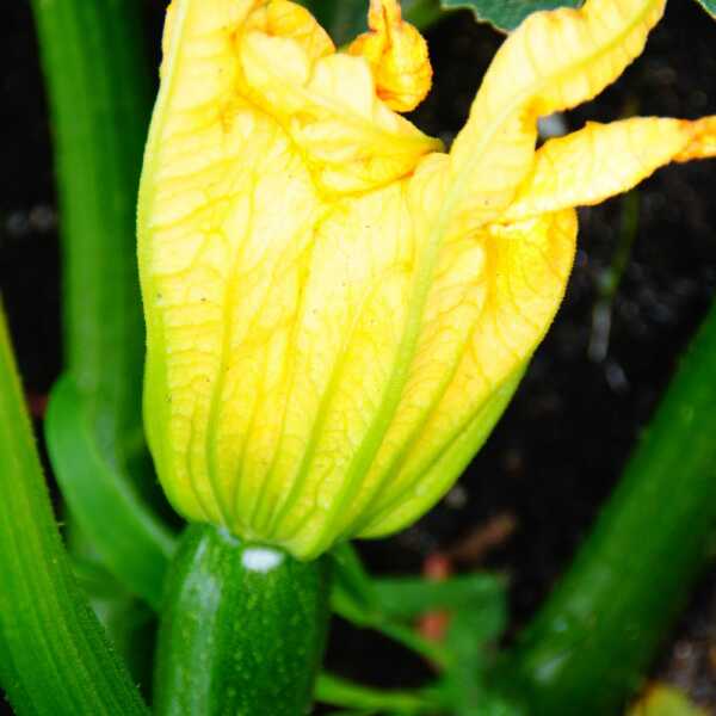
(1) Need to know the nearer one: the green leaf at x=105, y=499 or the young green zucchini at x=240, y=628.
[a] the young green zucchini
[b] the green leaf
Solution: [a]
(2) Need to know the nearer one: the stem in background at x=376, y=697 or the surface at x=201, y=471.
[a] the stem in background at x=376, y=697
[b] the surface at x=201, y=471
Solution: [b]
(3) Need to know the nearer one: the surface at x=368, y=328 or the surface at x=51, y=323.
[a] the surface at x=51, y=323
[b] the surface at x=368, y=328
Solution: [b]
